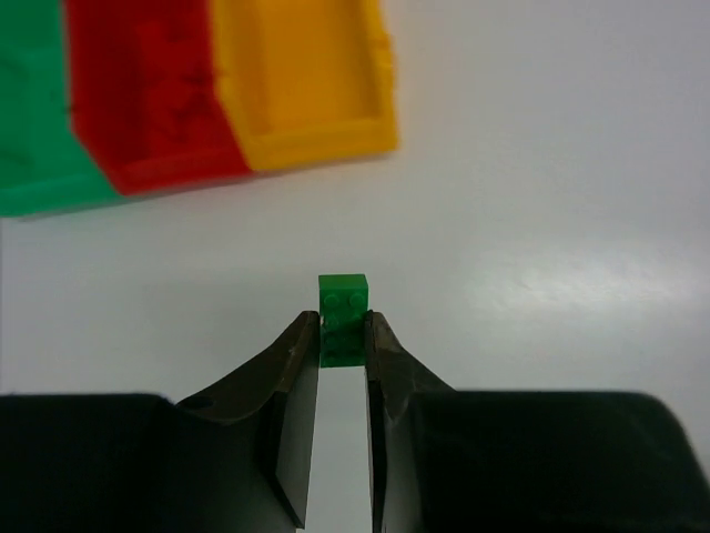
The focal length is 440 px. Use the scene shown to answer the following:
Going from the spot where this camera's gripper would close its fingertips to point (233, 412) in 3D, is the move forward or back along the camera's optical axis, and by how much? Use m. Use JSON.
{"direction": "back", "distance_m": 0.083}

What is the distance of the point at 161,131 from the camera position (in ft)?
1.273

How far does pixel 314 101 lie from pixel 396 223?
0.419 ft

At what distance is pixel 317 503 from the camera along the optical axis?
35.0 cm

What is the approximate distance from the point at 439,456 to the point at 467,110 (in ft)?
1.179

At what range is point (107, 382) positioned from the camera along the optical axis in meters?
0.392

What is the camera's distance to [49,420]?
33 mm

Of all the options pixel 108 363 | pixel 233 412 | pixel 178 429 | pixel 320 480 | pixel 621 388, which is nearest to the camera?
pixel 178 429

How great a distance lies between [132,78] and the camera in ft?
1.229

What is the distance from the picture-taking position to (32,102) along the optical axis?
1.353 feet

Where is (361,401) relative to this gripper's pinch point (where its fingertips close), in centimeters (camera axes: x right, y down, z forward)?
(0.8, 8.7, 20.0)

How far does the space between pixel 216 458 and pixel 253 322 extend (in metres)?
0.329

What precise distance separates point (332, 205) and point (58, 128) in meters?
0.283

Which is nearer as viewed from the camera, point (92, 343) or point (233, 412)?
point (233, 412)

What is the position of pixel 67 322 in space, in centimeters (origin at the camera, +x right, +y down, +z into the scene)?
(-27.4, 4.7, 40.3)

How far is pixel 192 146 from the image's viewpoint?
0.379 metres

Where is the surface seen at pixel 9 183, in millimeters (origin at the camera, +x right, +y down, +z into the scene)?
(-308, -78, 379)

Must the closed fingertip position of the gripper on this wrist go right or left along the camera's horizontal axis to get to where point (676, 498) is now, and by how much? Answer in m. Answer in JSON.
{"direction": "right", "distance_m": 0.028}

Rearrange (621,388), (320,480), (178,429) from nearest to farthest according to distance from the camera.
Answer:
(178,429) < (621,388) < (320,480)

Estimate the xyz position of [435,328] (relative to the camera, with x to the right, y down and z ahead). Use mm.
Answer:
(61, 44, 343)

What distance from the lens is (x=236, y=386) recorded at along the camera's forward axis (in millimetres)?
83

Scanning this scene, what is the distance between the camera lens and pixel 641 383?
314mm

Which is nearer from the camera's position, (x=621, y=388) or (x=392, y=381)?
(x=392, y=381)

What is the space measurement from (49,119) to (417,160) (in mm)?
357

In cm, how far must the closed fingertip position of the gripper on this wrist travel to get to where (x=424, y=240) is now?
21.2

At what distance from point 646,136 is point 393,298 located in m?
0.228

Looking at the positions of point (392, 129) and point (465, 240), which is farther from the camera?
point (465, 240)
